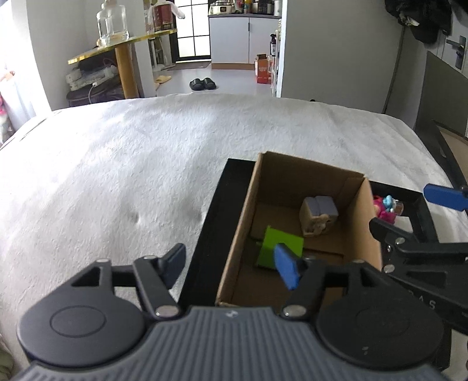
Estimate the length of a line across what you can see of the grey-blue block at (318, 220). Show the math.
Actual size ≈ 5.5 cm
Opposite edges: (317, 195), (320, 234)
Apparent size = √((320 − 317)² + (234 − 195)²) = 39 px
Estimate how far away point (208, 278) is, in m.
0.26
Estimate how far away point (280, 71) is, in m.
1.45
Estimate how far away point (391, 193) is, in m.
0.34
